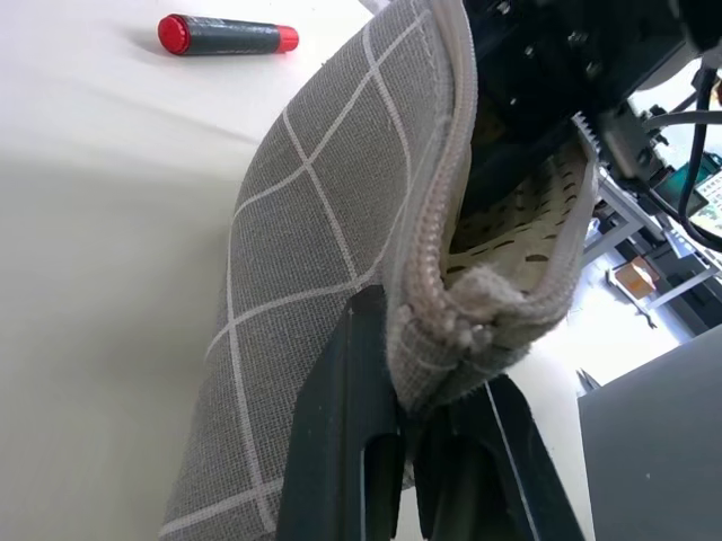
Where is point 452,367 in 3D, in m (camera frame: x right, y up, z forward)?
(0.012, -0.012, 0.057)

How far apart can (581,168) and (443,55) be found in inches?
2.42

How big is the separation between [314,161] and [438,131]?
0.181ft

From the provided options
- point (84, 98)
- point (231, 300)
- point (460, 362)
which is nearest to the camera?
point (460, 362)

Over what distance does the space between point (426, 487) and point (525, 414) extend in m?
0.018

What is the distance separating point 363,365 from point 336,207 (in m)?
0.059

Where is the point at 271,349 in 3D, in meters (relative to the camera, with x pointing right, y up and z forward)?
(-0.020, -0.017, 0.100)

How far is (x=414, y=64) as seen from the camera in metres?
0.101

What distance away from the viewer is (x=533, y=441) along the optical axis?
0.061m

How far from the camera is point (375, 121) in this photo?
11.2 centimetres

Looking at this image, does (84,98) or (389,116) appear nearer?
(389,116)

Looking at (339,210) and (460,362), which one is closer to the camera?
(460,362)

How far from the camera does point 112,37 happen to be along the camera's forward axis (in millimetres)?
267

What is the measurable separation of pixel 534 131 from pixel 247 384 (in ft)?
0.366

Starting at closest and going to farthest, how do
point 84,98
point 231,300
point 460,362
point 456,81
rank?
point 460,362 → point 456,81 → point 231,300 → point 84,98

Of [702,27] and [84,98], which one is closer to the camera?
[702,27]

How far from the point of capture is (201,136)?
256 mm

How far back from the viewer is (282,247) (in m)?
0.116

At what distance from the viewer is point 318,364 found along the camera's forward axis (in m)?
0.068

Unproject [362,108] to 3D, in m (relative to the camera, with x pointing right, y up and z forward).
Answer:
(0.001, 0.043, 0.116)

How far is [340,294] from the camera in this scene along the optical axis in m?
0.102

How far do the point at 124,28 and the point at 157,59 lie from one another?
0.030m

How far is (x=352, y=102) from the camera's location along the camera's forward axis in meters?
0.119
